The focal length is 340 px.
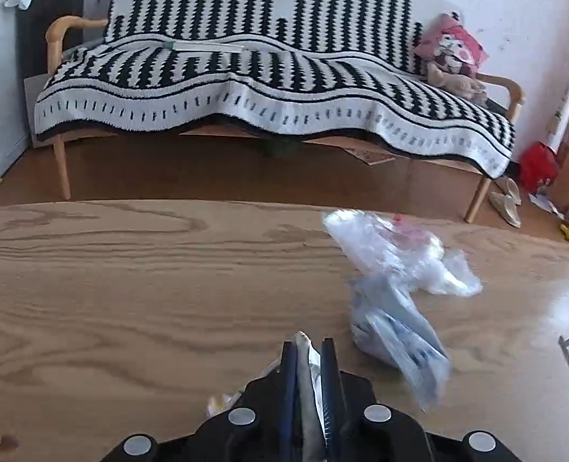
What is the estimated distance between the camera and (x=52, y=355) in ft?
0.642

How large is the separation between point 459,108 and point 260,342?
42.51 inches

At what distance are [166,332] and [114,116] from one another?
0.827m

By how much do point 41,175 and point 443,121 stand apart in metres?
1.552

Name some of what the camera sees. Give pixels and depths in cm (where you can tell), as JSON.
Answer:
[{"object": "wooden table", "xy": [85, 307], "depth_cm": 23.5}, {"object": "striped sofa", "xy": [276, 78], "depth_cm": 87.1}, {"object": "crumpled white snack bag", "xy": [310, 378]}]

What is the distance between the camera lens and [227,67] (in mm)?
852

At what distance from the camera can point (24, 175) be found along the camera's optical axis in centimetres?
113.3

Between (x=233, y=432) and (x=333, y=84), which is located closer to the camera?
(x=233, y=432)

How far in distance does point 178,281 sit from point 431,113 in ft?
3.174

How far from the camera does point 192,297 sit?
0.262 m

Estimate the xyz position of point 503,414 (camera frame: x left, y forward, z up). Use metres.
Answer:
(-0.182, 0.204, -0.149)

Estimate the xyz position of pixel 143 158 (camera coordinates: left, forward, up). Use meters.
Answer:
(0.605, 1.333, 0.321)

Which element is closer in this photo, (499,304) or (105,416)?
(105,416)

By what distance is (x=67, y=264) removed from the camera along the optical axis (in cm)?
26.6

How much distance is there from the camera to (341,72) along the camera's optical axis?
96.2 centimetres

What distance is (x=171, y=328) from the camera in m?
0.236

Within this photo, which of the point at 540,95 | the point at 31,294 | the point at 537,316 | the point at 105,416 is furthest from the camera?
the point at 540,95

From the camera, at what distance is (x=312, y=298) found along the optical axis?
0.921 ft
